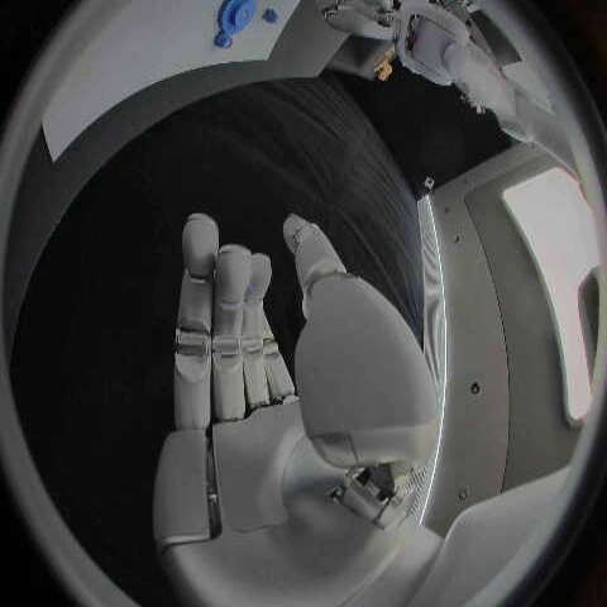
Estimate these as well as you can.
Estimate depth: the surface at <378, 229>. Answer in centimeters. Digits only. 134.9
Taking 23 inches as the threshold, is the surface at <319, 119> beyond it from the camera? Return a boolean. True
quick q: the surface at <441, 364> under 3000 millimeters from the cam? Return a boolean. True
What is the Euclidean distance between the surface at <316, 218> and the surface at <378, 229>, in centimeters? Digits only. 74.5
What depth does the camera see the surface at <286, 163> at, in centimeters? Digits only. 84.3
